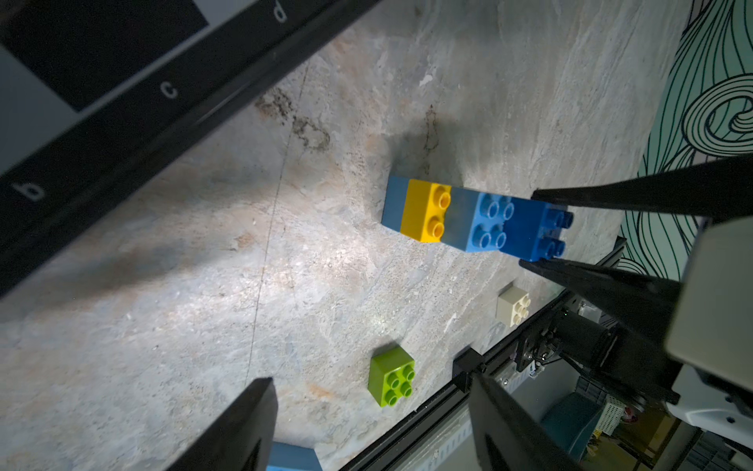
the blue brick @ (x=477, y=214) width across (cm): 3.6
